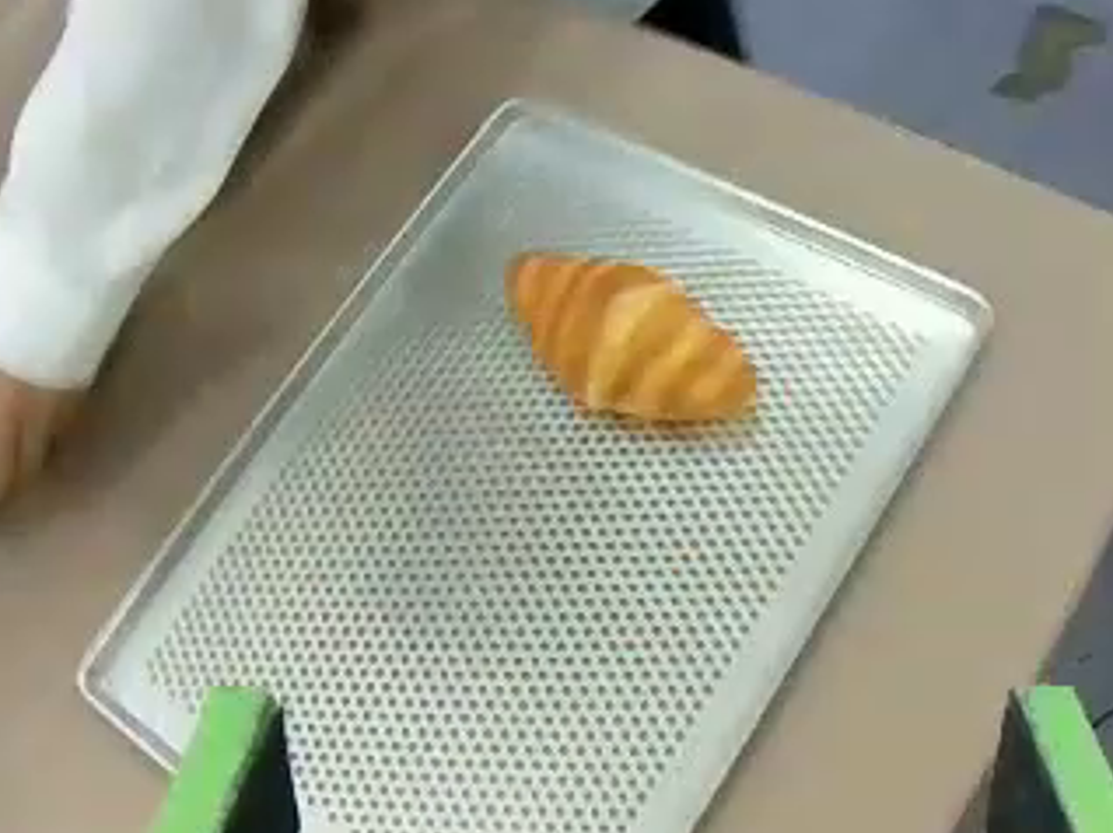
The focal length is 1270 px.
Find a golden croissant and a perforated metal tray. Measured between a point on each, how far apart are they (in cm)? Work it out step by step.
Golden croissant: pixel (628, 341), depth ≈ 59.7 cm
Perforated metal tray: pixel (439, 677), depth ≈ 58.3 cm
Difference across the image ≈ 18.2 cm
Depth difference = 59.7 − 58.3 = 1.4 cm
Distance = √(difference across the image² + depth difference²) = √(18.2² + 1.4²) = 18.3 cm
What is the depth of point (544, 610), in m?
0.589
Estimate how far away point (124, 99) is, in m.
0.563
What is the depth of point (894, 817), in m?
0.518
